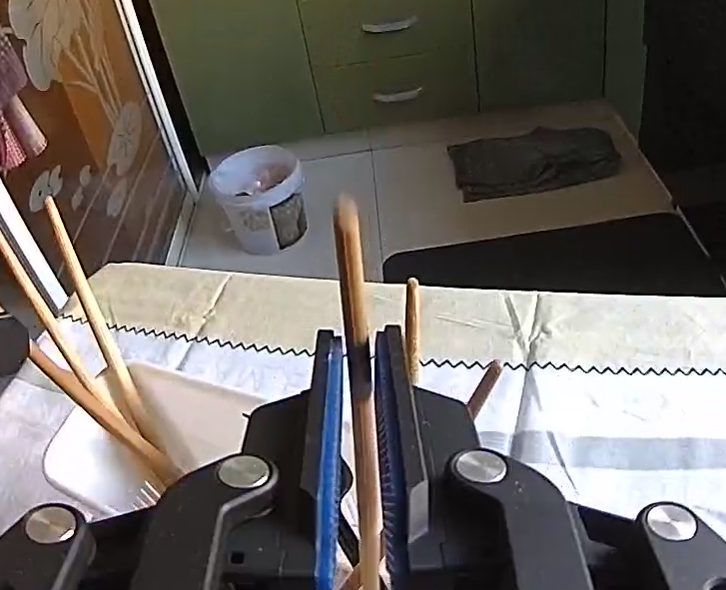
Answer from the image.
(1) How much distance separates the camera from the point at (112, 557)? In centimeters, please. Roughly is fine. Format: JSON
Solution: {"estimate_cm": 7}
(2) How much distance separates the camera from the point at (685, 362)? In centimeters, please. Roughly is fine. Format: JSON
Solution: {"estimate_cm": 38}
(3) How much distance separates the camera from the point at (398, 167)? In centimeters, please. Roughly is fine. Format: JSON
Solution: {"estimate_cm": 182}
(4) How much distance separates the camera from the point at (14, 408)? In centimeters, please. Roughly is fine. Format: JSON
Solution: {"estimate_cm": 43}
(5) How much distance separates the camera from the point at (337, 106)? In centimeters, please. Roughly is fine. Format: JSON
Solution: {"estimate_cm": 177}
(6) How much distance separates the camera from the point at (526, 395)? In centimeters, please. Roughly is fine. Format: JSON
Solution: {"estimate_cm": 38}
